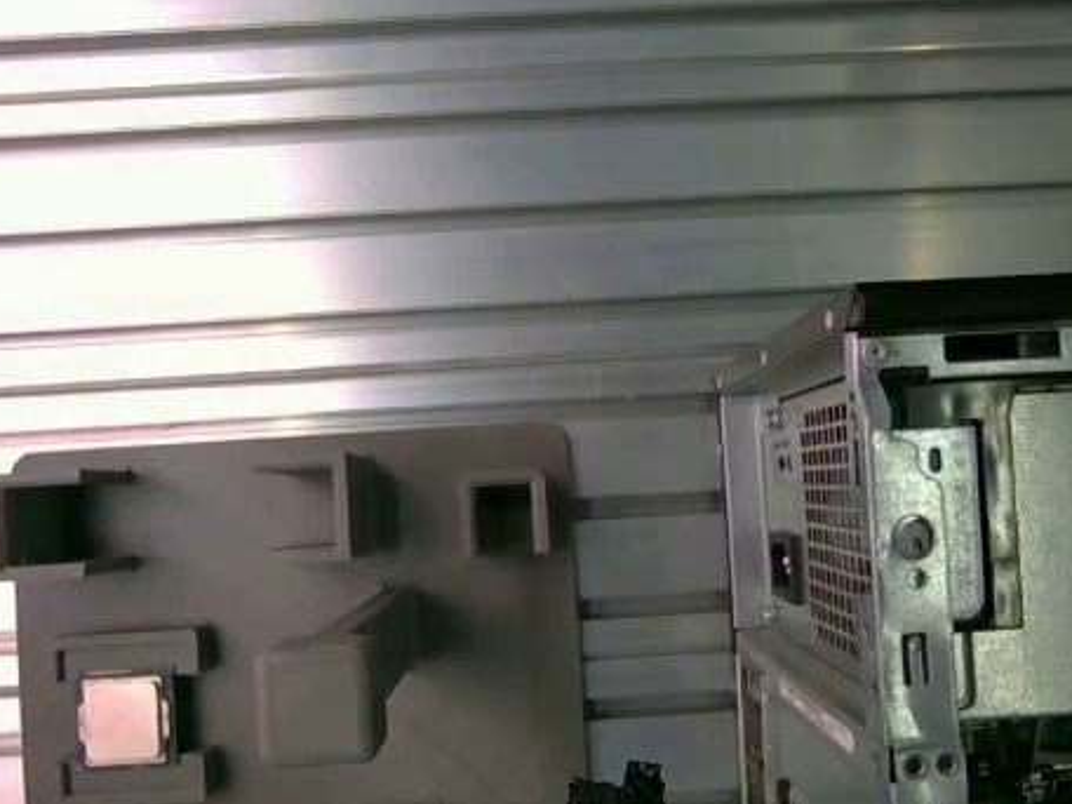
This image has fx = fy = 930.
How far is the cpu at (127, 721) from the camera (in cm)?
34.6
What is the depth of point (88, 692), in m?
0.348
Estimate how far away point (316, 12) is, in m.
0.380
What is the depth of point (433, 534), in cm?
36.8
